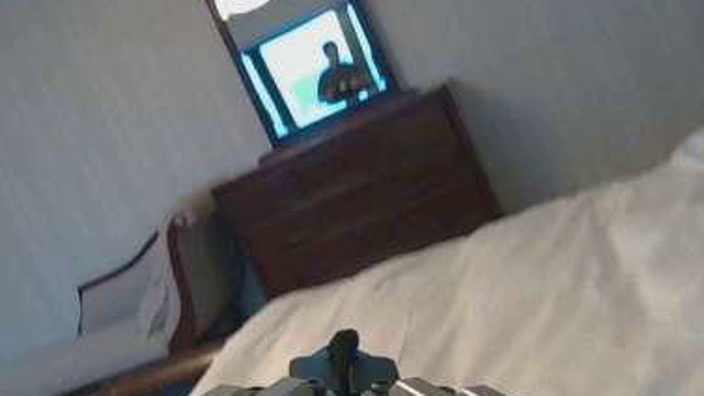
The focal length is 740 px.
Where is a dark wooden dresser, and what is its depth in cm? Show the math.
Location: (393, 182)
Opposite edges: (244, 245), (471, 146)
Apparent size = sqrt((471 - 244)**2 + (245 - 146)**2) = 248 px
True size ~ 110.9 cm
Distance from the camera = focal length * true size / apparent size = 740 * 110.9 / 248 = 330.9 cm
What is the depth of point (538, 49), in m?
3.405
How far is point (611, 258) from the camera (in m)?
1.189
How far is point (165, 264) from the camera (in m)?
3.280
